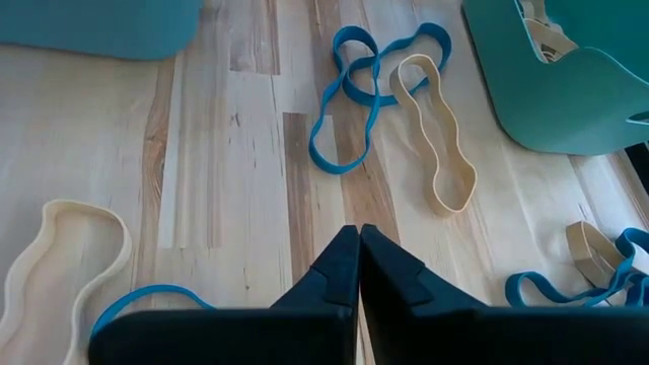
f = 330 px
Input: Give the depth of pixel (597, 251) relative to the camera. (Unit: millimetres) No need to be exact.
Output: Relative to the camera, pixel (597, 251) sits at a depth of 298 mm.
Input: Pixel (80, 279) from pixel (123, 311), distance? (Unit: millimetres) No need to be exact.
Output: Pixel (123, 311) lies at a distance from pixel (80, 279) of about 32 mm.
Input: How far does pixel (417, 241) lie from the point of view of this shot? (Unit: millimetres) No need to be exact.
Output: The picture puts pixel (417, 241) at a depth of 265 mm.
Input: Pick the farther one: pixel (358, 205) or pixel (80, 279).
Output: For pixel (358, 205) versus pixel (80, 279), the deeper object is pixel (358, 205).
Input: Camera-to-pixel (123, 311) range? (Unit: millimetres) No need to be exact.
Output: Pixel (123, 311) appears at a camera distance of 192 mm.
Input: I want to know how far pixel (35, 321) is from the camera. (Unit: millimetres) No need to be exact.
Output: The distance between the lens and pixel (35, 321) is 179 mm.
